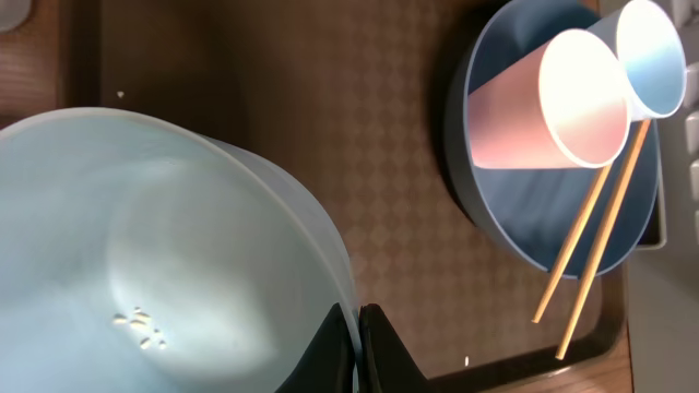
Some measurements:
dist point [238, 102] to point [296, 292]?
1. 29 cm
2. 8 cm
3. 19 cm
4. 13 cm
4
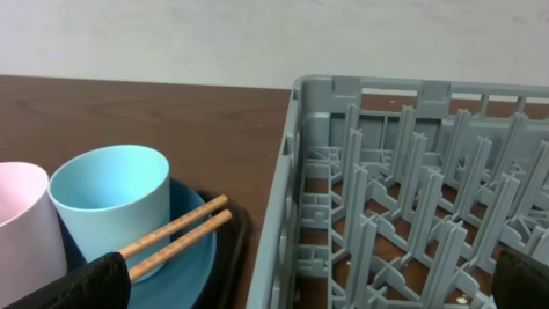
dist point [497, 111] to point [66, 299]?
1. 69 cm
2. 22 cm
3. 47 cm
4. 32 cm
3
